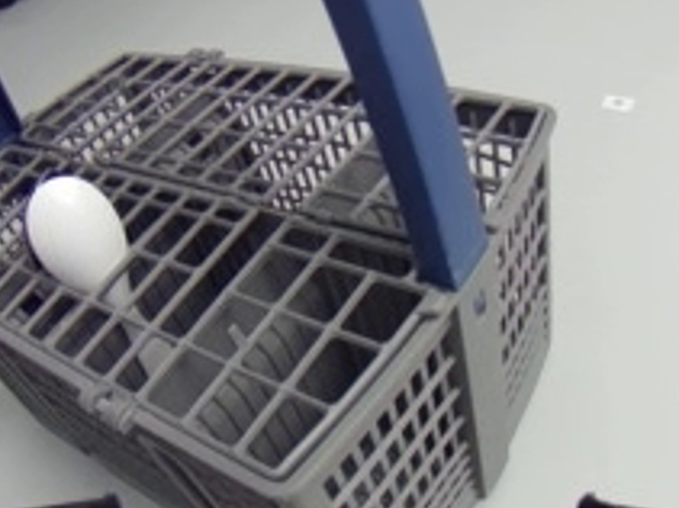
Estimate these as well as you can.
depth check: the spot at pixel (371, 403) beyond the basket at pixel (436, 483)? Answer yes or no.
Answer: no
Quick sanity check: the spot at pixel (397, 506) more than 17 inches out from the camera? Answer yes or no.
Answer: no
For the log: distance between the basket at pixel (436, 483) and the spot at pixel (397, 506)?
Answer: approx. 0.8 inches
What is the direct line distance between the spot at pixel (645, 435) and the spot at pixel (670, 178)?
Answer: approx. 6.3 inches
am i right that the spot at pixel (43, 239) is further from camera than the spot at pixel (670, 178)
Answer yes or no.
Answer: no
